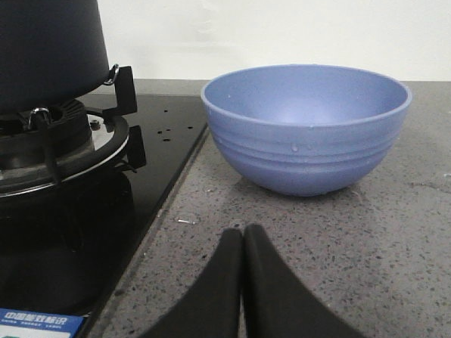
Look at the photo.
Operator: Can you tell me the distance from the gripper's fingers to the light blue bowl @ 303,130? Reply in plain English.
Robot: The Euclidean distance from the gripper fingertips to the light blue bowl @ 303,130 is 10.7 cm.
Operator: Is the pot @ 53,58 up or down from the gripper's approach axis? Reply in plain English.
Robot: In the gripper's own frame, pointing straight at the pot @ 53,58 requires the gripper to move up.
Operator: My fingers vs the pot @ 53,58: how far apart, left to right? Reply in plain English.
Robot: Taken left-right from the claw, the pot @ 53,58 is located 13.4 cm left.
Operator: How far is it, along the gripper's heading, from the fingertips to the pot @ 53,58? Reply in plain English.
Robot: Along where the gripper points, the separation between its tips and the pot @ 53,58 is 17.4 cm.
